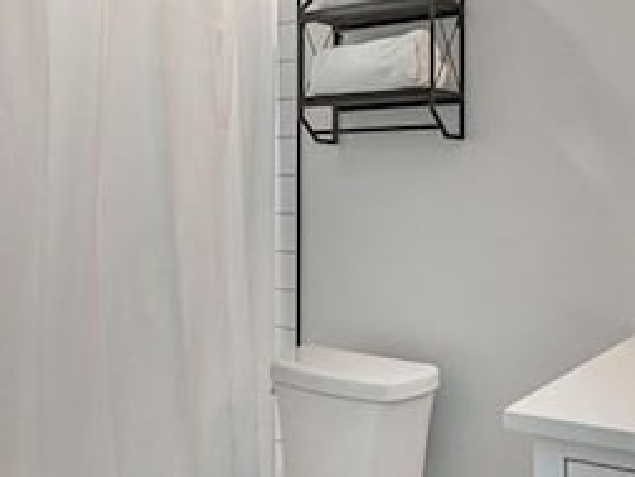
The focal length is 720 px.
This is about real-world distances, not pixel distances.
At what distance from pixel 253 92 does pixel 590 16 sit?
1.03 metres

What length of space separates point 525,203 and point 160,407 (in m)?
1.05

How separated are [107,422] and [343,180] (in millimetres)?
830

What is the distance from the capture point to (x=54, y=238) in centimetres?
179

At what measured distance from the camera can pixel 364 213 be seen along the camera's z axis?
6.76 feet

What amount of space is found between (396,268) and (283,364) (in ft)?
1.24

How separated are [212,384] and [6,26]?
100 centimetres

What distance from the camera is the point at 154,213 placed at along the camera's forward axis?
1.98 metres

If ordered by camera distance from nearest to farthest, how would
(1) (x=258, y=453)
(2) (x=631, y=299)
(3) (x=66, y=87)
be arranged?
(2) (x=631, y=299) → (3) (x=66, y=87) → (1) (x=258, y=453)

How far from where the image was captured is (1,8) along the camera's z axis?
65.8 inches

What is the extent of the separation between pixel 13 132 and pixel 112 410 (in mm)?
673

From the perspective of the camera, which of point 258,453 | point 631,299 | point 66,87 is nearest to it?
point 631,299

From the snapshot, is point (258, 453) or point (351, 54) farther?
point (258, 453)

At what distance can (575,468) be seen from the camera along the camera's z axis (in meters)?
1.07

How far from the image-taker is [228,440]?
7.05 feet

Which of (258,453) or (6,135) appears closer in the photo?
(6,135)

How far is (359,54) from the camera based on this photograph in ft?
6.07

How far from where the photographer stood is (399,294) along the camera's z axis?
1987 mm

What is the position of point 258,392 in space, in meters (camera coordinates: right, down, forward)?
(-0.14, 0.43, 2.20)

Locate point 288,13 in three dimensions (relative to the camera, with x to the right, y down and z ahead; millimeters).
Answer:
(-74, -683, 2240)

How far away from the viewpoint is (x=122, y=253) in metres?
1.93

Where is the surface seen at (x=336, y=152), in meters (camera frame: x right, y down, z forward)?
(0.07, -0.25, 2.12)

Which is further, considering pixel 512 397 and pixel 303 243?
pixel 303 243
